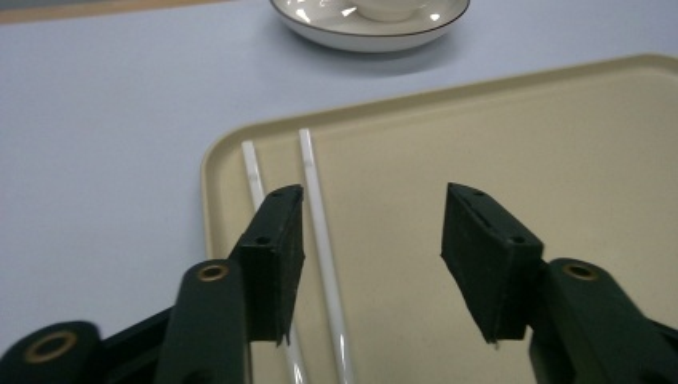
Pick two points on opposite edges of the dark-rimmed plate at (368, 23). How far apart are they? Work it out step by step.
True size ≈ 12.8 cm
Edges: (288, 26), (450, 26)
Apparent size = 450 − 288 = 162 px
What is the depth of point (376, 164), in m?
0.211
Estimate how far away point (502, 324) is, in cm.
7.4
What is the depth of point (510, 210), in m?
0.191
